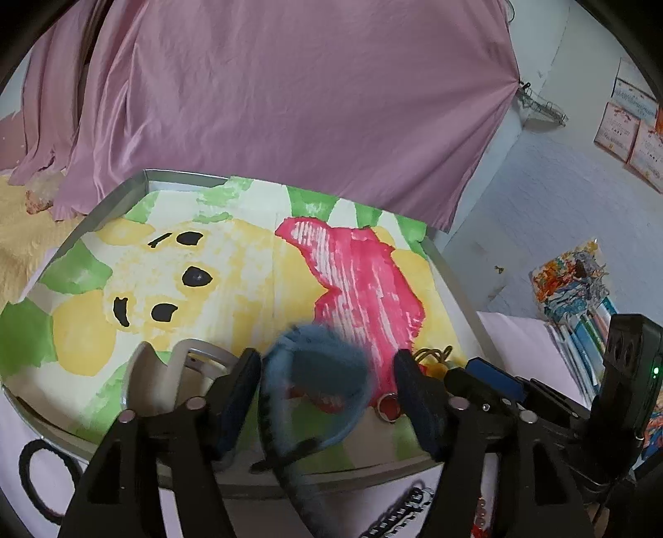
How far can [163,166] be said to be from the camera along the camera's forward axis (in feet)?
1.84

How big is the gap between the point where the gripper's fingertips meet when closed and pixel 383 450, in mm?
74

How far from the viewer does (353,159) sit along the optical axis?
2.674 feet

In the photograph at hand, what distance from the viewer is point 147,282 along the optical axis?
0.496ft

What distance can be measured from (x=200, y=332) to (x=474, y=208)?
143.4 centimetres

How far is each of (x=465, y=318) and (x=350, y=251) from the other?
13.8 centimetres

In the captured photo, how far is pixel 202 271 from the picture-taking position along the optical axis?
0.18m

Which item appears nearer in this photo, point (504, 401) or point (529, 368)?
point (504, 401)

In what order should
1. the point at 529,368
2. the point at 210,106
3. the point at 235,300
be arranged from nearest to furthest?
the point at 235,300 → the point at 529,368 → the point at 210,106

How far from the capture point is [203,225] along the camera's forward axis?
0.691 ft

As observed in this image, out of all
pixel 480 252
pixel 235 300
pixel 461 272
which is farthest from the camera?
pixel 461 272

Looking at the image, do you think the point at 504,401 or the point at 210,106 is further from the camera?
the point at 210,106

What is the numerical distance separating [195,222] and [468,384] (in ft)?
0.84

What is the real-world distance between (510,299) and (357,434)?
1.15 meters

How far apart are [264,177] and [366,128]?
0.39 meters

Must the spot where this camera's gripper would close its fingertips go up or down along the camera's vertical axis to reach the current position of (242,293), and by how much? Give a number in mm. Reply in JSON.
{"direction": "up", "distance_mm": 31}

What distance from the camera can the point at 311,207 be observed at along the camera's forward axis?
25.9 centimetres

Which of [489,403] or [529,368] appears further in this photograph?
[529,368]

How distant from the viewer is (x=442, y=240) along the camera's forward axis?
1.33 m

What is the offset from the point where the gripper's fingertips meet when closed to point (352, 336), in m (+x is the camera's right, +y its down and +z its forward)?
(0.018, 0.002, 0.059)

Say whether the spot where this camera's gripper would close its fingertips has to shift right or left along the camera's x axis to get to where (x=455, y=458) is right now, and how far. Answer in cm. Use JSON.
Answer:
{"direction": "right", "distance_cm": 3.4}

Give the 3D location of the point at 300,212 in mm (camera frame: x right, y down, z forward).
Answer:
(-28, -79, 255)

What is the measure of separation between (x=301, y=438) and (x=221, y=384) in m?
0.07

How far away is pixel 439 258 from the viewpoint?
284mm

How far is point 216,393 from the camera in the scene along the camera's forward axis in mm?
75

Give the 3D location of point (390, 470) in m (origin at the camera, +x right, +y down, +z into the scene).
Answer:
(0.031, 0.090, 0.100)

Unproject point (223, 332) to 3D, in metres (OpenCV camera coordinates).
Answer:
(-0.067, 0.028, 0.152)
